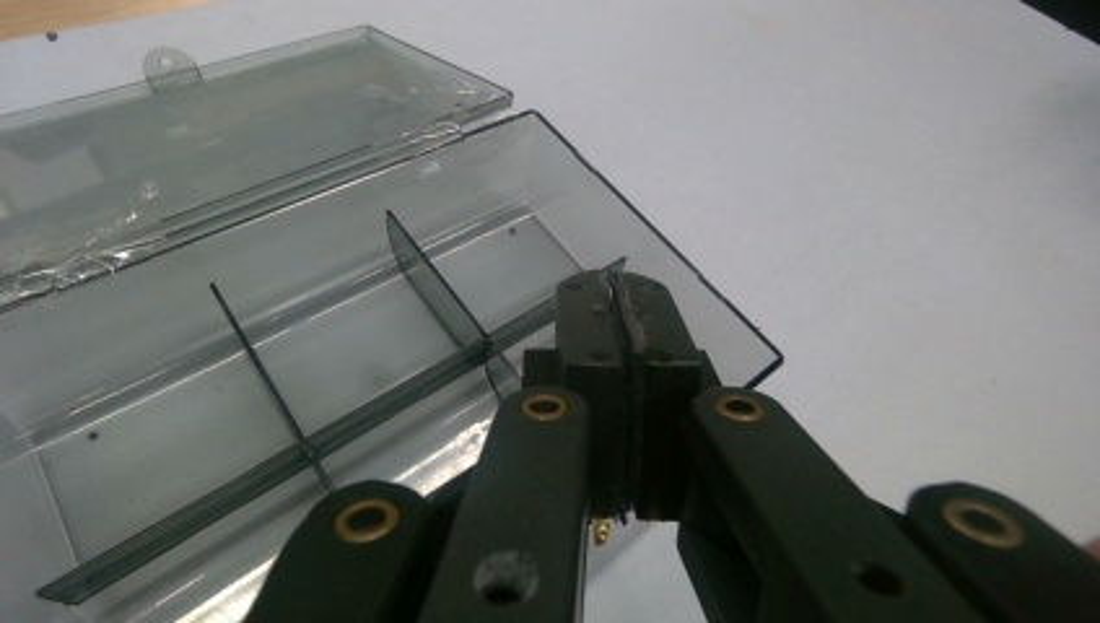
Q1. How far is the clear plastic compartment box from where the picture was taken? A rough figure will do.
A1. 192 millimetres

